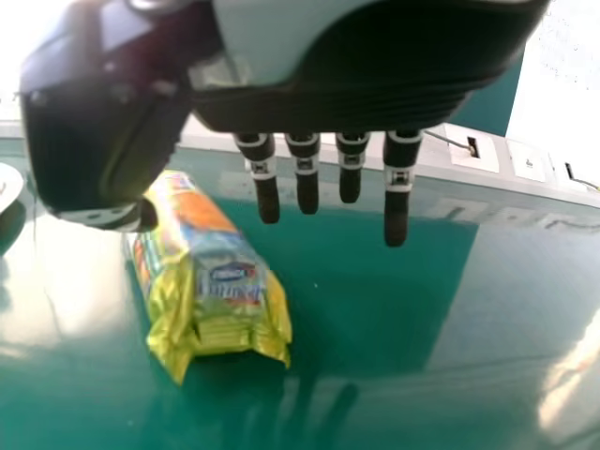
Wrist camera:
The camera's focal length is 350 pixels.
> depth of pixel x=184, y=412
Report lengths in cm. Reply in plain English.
Roughly 12 centimeters.
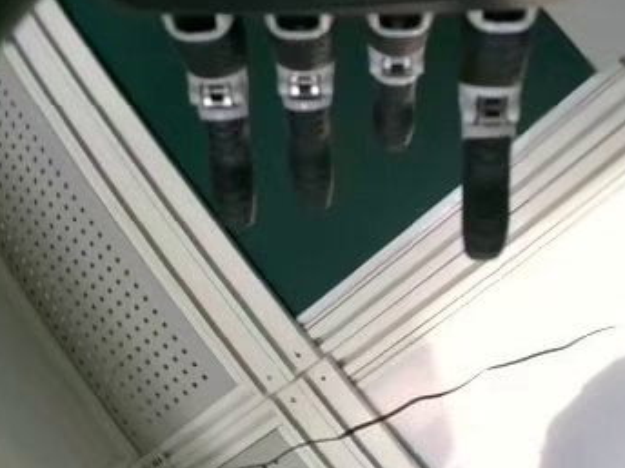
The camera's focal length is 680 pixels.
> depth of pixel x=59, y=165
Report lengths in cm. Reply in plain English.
Roughly 99 centimeters.
